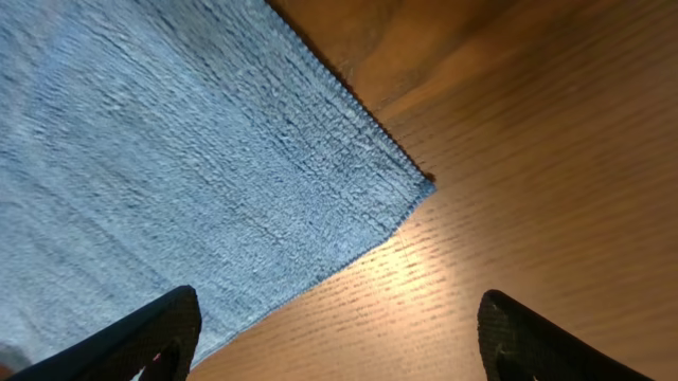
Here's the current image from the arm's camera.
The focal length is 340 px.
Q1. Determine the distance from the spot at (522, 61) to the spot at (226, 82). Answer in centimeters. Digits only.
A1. 11.1

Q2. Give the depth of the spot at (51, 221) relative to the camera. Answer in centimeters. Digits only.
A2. 18.3

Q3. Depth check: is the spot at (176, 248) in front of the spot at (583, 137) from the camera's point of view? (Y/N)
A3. N.

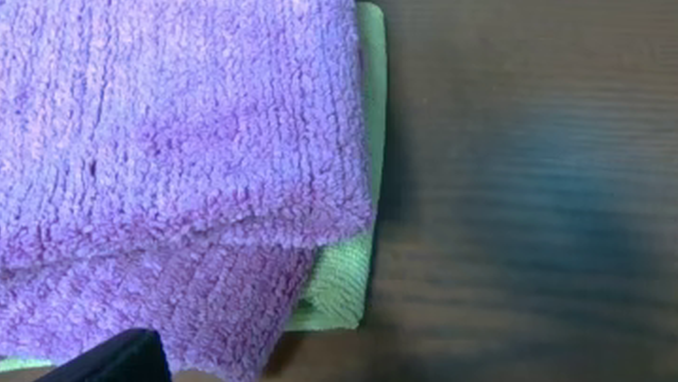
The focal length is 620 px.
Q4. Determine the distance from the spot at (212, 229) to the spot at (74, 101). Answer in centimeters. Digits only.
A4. 5.6

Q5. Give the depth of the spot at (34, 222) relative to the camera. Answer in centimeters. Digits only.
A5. 16.2

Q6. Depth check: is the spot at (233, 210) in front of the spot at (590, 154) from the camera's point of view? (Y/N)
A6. Y.

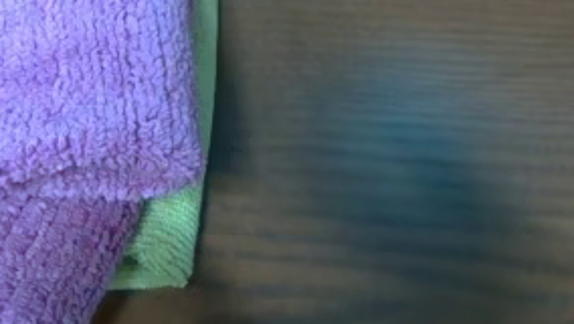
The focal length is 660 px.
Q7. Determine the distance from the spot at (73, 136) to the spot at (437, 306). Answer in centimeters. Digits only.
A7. 11.3

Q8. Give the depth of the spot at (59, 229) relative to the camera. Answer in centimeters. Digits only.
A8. 16.8

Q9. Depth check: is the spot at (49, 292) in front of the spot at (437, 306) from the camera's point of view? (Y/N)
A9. Y.

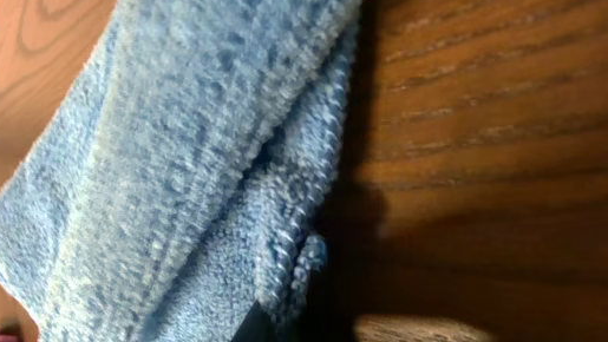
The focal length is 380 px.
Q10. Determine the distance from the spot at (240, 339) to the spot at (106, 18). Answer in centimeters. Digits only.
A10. 18.5

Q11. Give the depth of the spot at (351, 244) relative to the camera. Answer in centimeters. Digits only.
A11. 8.7

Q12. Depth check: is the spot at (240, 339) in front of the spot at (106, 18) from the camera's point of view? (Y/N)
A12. Y.

